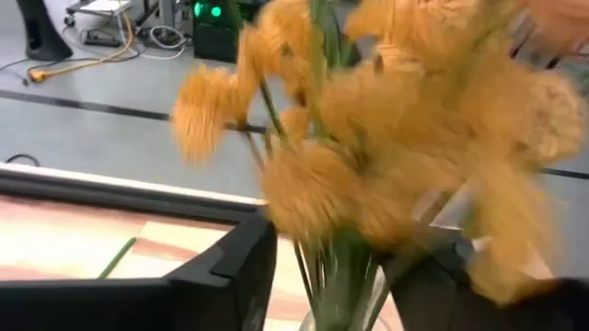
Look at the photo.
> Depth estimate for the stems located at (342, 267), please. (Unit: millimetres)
About 84 mm.
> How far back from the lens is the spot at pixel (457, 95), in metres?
About 0.068 m.
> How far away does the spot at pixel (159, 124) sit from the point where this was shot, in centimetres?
About 183.0 cm.
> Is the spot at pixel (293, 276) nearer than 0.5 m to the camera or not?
Yes.
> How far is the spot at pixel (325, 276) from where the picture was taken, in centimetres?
About 8.8 cm.
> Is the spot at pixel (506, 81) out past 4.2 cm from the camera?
Yes.
